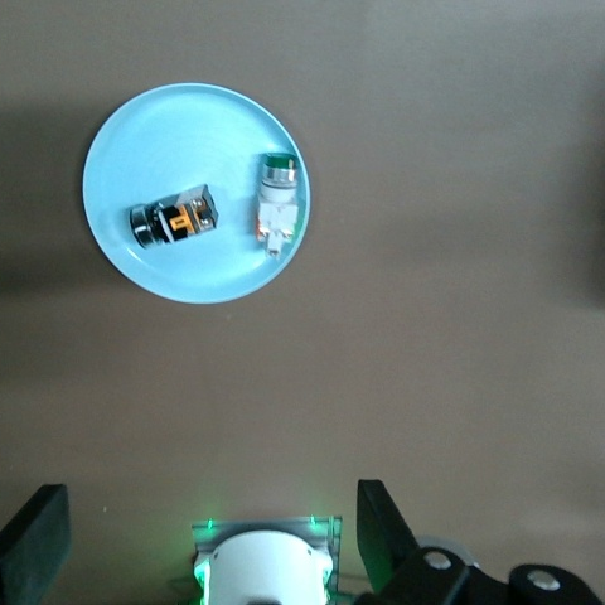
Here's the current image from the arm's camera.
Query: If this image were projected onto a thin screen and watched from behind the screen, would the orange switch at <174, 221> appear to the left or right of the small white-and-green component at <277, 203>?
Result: right
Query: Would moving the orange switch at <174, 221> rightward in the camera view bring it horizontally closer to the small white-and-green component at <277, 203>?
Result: yes
